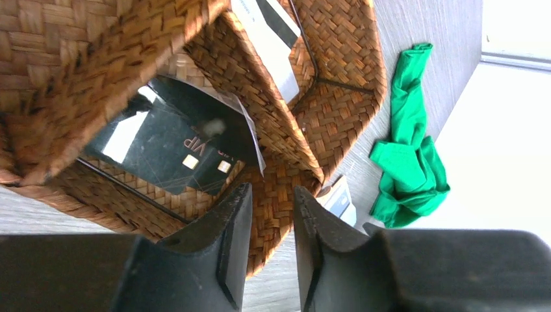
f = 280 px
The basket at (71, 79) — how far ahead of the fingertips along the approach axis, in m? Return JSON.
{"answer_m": 0.027}
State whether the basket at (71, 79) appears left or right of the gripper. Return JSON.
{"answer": "left"}
